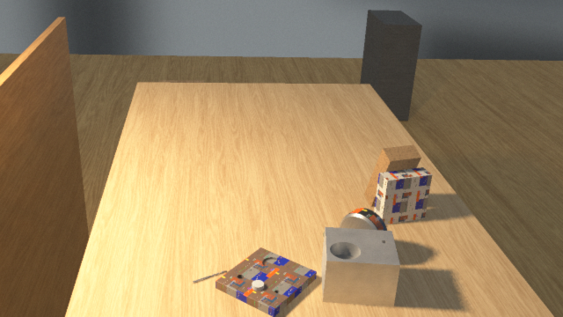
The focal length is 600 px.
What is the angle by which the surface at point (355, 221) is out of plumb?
1°.
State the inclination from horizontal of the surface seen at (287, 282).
0°.
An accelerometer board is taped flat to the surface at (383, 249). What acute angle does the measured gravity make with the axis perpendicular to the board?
0°.
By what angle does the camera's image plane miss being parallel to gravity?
25°.
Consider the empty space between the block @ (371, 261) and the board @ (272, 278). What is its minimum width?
0.4 inches.
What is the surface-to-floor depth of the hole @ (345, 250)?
1.0 inches.
